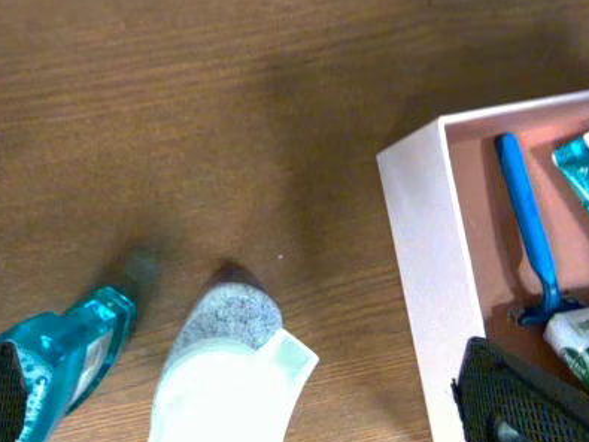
Q1. Is the gap between the fingertips and the teal toothpaste tube at (580, 159) smaller than 70 cm? Yes or no?
A1. Yes.

Q2. Give the straight-line distance between the blue Listerine mouthwash bottle and the tool tip. I need it in cm. Leave out the unit.
A2. 11.3

Q3. The blue toothbrush at (537, 314) - right of the hand or not? Yes or no?
A3. Yes.

Q4. How far must the jaws travel forward to reach the level of the blue toothbrush at (537, 314)? I need it in cm. Leave out the unit.
A4. 15.6

